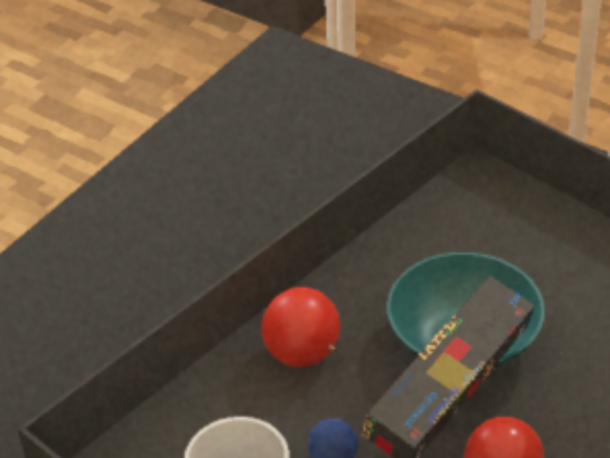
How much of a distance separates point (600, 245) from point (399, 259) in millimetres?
200

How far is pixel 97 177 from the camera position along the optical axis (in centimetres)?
154.4

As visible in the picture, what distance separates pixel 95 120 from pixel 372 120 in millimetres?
1088

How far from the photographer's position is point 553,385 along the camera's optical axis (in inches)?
51.40

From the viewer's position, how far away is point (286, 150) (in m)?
1.565

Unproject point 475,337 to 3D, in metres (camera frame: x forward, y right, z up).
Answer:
(1.240, 0.145, -0.093)

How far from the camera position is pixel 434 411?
1194mm

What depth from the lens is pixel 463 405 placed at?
1.293 m

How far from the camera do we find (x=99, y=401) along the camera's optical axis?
1.261 m

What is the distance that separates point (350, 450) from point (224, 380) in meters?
0.157

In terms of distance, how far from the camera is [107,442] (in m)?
1.279

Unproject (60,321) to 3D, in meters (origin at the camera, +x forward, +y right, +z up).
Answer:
(1.392, -0.230, -0.087)

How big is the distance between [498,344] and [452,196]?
0.291 m

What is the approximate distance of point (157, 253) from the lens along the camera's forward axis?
1.456m

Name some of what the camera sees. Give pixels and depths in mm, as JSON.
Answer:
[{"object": "ball", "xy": [333, 444], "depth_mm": 1219}]
